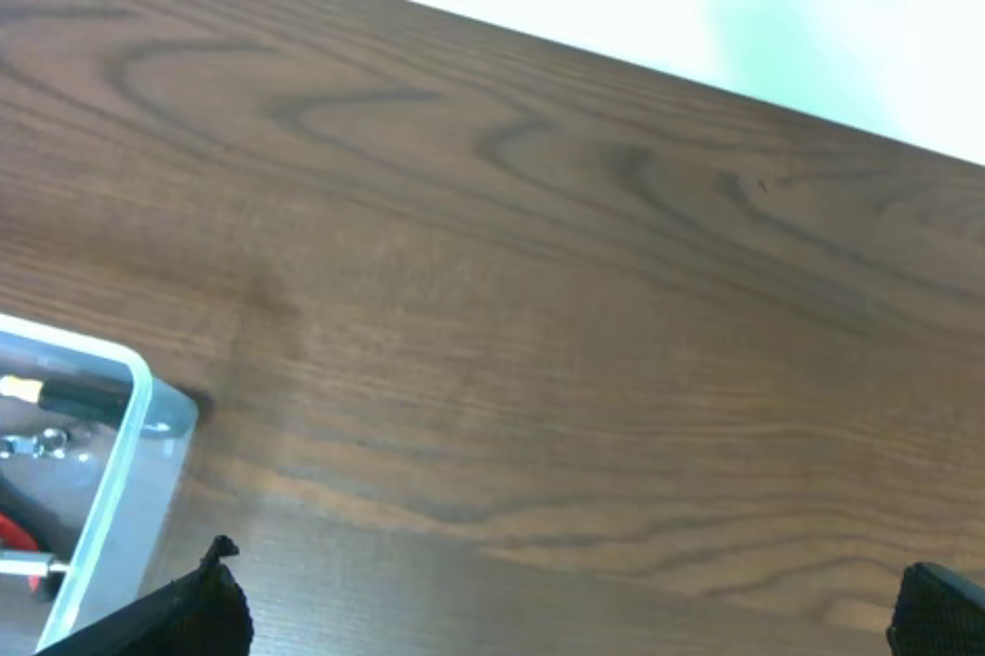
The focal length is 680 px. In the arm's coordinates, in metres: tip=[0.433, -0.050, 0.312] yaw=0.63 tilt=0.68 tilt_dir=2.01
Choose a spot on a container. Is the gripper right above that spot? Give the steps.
Container: pixel (134, 450)
Spot straight below the gripper: (484, 555)
Error right in the image: about -0.163 m
Error up in the image: about 0.046 m
Image right, in the arm's axes = (cos(yaw), sin(yaw)) = (cos(0.63), sin(0.63)) = (0.808, 0.589)
Image up, in the arm's axes = (-sin(yaw), cos(yaw)) = (-0.589, 0.808)
Move = error right * image right + error up * image up = -0.163 * (0.808, 0.589) + 0.046 * (-0.589, 0.808) = (-0.159, -0.059) m
Target = tip + move = (0.433, -0.050) + (-0.159, -0.059) = (0.274, -0.109) m
Length of the move = sqrt((-0.159)^2 + (-0.059)^2) = 0.170 m
Lined up (within 0.02 m)? 0.170 >= 0.02, so no
